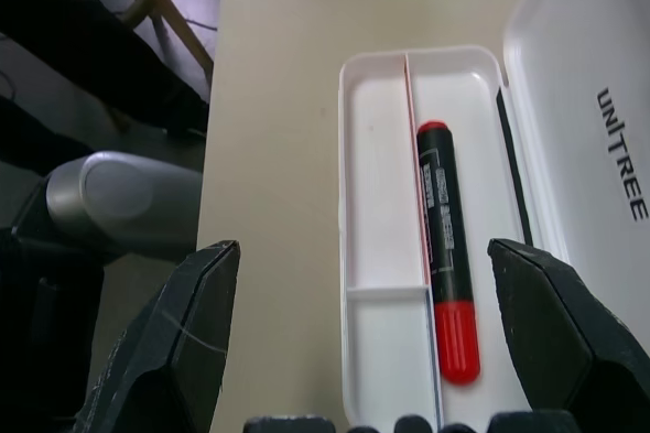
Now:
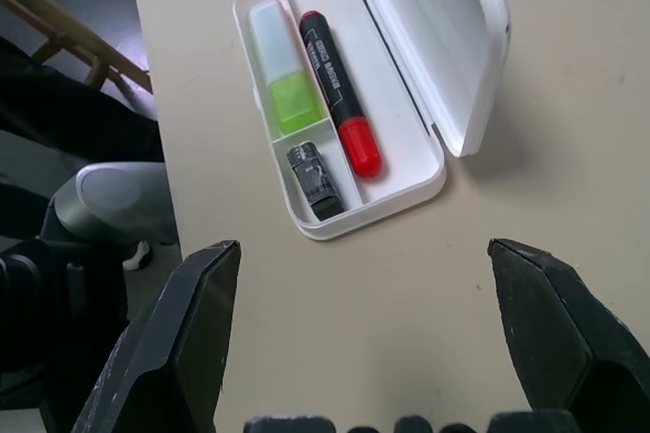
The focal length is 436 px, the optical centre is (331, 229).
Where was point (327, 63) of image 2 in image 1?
[445, 207]
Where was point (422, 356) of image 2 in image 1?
out of view
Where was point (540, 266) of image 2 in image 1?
on the gripper
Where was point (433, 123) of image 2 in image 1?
hidden
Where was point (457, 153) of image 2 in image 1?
hidden
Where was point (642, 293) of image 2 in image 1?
out of view
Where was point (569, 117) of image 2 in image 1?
out of view
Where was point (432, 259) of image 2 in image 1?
out of view
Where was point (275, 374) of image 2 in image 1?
out of view
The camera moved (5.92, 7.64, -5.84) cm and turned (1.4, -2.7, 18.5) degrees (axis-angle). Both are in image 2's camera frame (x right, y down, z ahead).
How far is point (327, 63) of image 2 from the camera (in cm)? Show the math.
Same point in image 1: (445, 207)
Lens distortion: small
Without the rotation = (445, 207) rotated by (-1.4, 2.7, -18.5) degrees = (455, 179)
Shift in x = 455 - 327 = 128 px
Pixels from centre = 455 - 331 = 124 px
Depth = (focal length * move right - pixels from centre * move ahead) / shift = (436 * 5.92 - 124 * (-5.84)) / 128 = (2581.12 - (-724.16)) / 128 = 3305.28 / 128 = 25.8 cm
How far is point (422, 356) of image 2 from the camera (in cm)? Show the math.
Same point in image 1: out of view, so can't triangulate
Estimated depth ~ 19.9 cm
